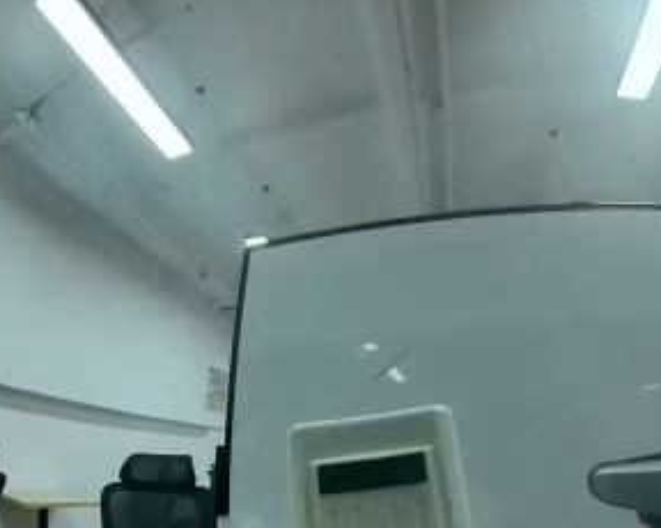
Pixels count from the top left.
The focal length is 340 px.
- I want the one farther from the camera, the point at <228, 278> or the point at <577, 352>.
- The point at <228, 278>
- Is the point at <529, 483> less than 1 m out from the lens? Write 1 for yes and 0 for no.
- 1
- I need the actual distance from the point at <372, 138> to the point at <529, 483>, not the on-screen one.
- 3.028 m
- Can you tell how far the point at <331, 216> is from the camera?
- 4.024 m
- The point at <558, 370> vs the point at <288, 416>: is the first one farther from the camera? Write 1 for yes and 0 for no.
- 0
- Find the depth of the point at <372, 138>.
- 3.139 m
- Distance from the point at <228, 278> to the point at <577, 352>?
- 4.459 m
